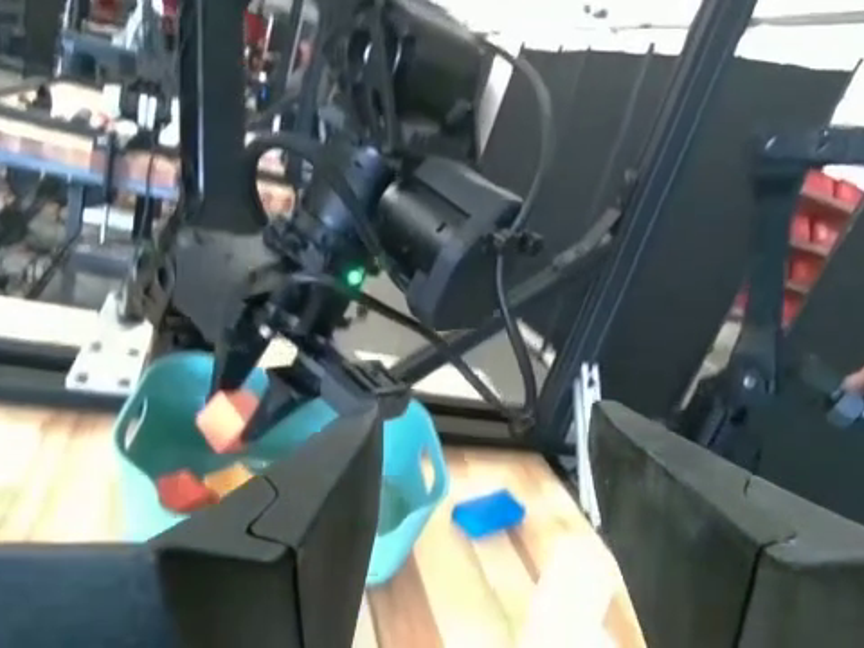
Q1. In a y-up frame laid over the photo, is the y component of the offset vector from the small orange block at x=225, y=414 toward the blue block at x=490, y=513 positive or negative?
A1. negative

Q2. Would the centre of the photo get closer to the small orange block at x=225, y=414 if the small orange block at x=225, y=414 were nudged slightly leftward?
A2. no

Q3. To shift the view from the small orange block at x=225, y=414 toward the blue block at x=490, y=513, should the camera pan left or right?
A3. right

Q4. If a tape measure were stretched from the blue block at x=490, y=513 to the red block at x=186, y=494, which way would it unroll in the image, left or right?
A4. left

